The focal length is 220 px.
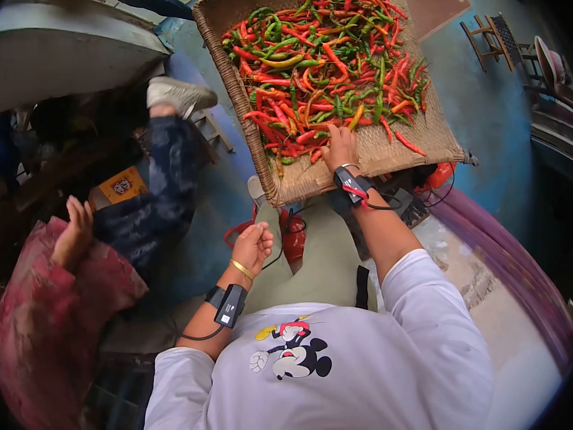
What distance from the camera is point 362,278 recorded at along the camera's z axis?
46.5 cm

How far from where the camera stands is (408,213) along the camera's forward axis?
77.8 cm

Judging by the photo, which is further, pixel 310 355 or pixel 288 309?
pixel 288 309

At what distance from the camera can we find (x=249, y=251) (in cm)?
39.5

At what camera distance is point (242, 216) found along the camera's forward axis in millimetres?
1093

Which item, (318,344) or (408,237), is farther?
(408,237)

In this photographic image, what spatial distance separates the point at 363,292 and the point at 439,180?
2.657 feet

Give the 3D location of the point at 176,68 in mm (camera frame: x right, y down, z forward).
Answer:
(-480, -652, 732)

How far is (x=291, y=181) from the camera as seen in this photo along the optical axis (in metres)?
0.560

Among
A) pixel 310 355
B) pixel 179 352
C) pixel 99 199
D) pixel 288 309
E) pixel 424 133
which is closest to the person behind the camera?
pixel 310 355

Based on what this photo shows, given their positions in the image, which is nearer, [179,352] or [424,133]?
[179,352]

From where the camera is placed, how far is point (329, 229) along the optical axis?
670mm

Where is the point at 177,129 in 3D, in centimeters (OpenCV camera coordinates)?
(-28.4, -22.3, 49.5)

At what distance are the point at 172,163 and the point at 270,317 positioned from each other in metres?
0.436

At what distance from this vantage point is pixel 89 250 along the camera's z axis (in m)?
0.287

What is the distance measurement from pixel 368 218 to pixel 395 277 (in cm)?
10.8

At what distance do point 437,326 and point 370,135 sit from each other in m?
0.533

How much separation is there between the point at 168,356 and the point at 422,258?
40.0 cm

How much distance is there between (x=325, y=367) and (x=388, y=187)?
672 millimetres

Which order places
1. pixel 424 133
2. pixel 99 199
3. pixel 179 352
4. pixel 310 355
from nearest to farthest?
pixel 310 355 < pixel 179 352 < pixel 424 133 < pixel 99 199

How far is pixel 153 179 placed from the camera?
50.0 centimetres

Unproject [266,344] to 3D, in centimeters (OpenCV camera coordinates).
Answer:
(-2.3, 16.9, 25.0)

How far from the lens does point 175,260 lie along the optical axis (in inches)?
45.98
